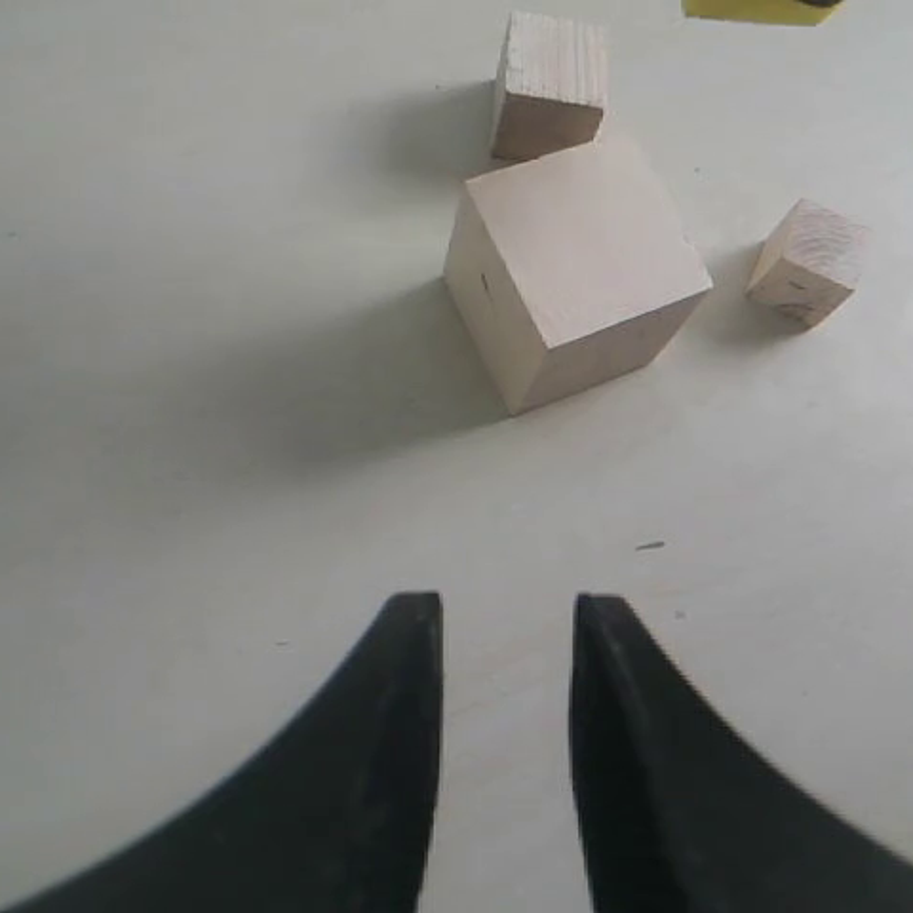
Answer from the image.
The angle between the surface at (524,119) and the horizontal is 90 degrees.
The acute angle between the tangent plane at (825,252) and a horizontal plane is 1 degree.
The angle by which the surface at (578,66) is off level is 3 degrees.
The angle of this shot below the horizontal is 70 degrees.
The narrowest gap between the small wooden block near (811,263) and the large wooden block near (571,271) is 66 mm.
